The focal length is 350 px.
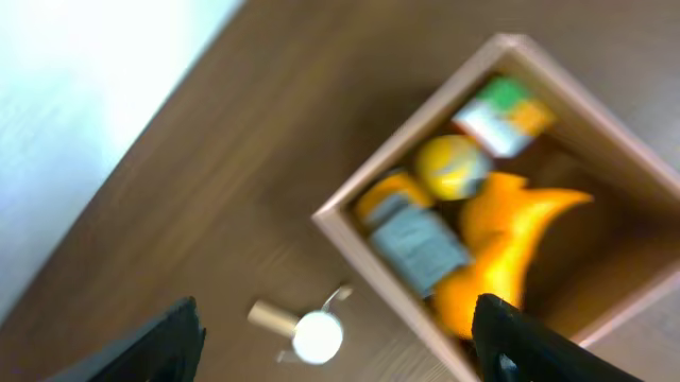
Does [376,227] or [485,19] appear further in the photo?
[485,19]

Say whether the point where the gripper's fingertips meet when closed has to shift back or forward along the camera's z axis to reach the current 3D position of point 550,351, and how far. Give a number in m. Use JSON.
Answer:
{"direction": "back", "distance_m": 0.033}

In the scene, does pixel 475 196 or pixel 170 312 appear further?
pixel 475 196

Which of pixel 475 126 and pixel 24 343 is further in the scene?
pixel 24 343

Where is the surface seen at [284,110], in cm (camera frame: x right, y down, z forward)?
(-6.3, -9.0, 38.1)

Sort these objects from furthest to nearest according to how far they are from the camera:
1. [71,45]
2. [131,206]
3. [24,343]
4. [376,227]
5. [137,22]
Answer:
[24,343] > [131,206] > [137,22] > [71,45] > [376,227]

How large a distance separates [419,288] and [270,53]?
29.2 cm

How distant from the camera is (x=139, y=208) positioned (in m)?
0.431

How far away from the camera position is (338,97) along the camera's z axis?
0.364 meters

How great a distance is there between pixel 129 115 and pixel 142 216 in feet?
0.410

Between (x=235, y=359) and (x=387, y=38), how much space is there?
0.394 m

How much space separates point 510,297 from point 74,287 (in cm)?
52.9

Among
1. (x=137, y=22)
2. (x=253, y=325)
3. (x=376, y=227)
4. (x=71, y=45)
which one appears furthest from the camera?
(x=253, y=325)

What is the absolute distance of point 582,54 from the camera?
307 millimetres

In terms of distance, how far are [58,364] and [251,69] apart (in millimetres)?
478

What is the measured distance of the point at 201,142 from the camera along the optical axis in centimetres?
40.8

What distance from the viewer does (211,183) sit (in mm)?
405

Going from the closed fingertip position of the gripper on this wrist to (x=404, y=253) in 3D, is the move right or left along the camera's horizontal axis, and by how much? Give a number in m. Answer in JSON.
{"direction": "right", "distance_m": 0.052}

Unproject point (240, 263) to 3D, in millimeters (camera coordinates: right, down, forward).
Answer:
(-116, 82, 397)

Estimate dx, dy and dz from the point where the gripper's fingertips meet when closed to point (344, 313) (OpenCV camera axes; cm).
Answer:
(0.5, 9.6, 27.2)

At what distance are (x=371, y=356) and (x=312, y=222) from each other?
15.3cm

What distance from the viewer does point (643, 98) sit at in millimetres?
297

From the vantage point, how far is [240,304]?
398 millimetres

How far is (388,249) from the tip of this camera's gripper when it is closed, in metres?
0.187

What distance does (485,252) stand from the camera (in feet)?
0.877

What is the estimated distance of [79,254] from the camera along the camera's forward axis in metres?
0.457

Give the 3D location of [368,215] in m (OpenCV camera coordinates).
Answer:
(0.022, 0.020, 0.289)
